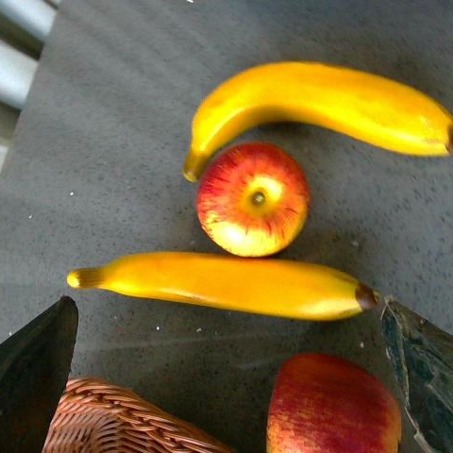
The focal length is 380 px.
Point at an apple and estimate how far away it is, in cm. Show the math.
Pixel: (334, 406)
Edge pixels: (270, 402), (395, 402)
Size in the image = 395 − 270 = 125 px
Real size ≈ 6.3 cm
Depth = focal length × real size ÷ size in the image = 380 × 6.3 ÷ 125 = 19.2 cm
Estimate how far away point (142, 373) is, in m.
0.32
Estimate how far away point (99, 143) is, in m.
0.42
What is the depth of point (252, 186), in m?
0.23
